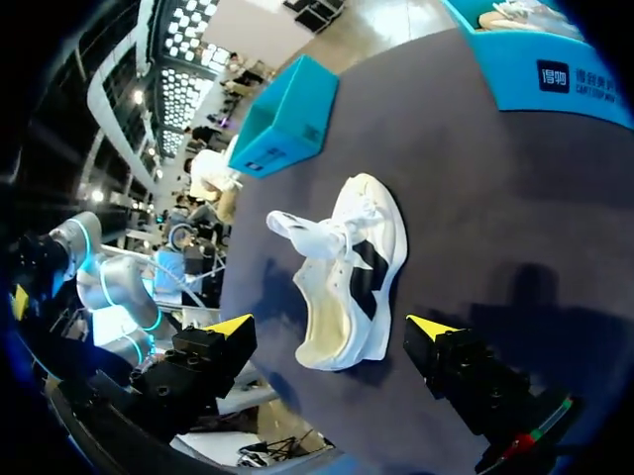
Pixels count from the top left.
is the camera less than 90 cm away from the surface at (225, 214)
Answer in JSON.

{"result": false}

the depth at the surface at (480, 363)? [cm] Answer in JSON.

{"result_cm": 5.3}

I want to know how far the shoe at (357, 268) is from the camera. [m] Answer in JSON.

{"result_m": 0.247}

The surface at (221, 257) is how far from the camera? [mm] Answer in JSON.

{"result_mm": 2636}

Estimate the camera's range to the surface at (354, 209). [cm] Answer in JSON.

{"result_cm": 25.7}

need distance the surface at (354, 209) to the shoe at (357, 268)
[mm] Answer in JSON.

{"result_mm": 74}

